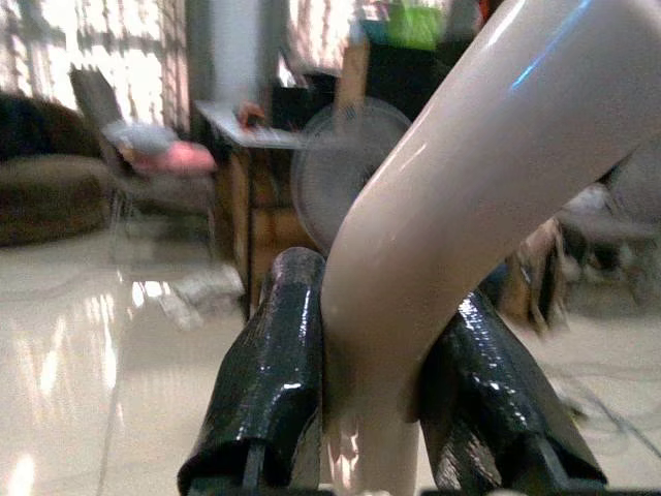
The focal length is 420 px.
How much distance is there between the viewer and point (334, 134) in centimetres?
104.1

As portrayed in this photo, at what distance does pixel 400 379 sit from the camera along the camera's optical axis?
6.9 centimetres

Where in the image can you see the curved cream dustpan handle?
(485, 195)

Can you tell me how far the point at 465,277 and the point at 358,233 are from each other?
17 millimetres

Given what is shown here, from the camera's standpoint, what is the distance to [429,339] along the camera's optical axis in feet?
0.21

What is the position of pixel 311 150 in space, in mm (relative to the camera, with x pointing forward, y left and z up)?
(1020, 49, 224)

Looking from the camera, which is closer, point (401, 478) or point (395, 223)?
point (395, 223)

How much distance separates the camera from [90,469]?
35.86 inches

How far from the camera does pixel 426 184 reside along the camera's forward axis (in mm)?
59

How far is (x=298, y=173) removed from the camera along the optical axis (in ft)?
3.33

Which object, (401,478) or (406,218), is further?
(401,478)

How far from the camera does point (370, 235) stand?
6.2cm

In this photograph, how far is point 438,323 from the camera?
0.209 ft

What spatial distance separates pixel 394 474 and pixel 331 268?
4.6cm

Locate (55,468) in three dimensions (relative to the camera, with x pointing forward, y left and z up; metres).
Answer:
(0.908, 0.602, -0.493)
